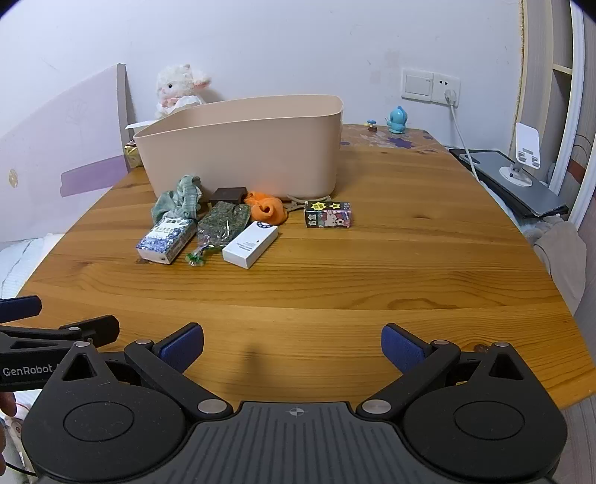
**If the green checked scrunchie were nudged slightly to the right from the camera's view, would the green checked scrunchie and the blue figurine end up closer together or further apart?
Options: closer together | further apart**
closer together

**If the only one of the green checked scrunchie and the blue figurine left unmoved is the one nearest the lens, is the green checked scrunchie left unmoved?
Options: no | yes**
yes

**Printing this photo line by line beginning at the top, would the blue figurine start printing earlier than the green checked scrunchie?
Options: yes | no**
yes

